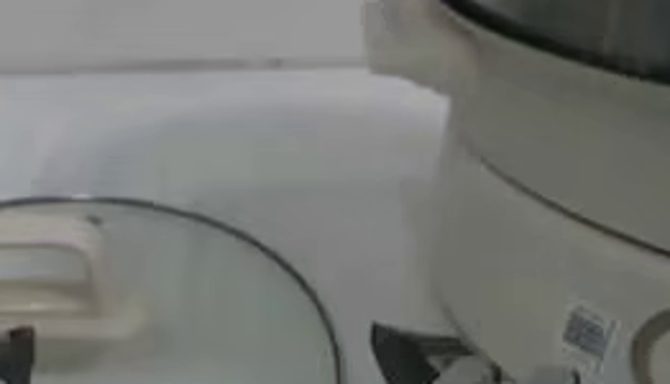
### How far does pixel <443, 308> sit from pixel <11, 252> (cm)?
~19.9 centimeters

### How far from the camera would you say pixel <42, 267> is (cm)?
~35.1 centimeters

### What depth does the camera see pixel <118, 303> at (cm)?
~34.9 centimeters

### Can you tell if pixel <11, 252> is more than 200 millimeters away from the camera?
yep

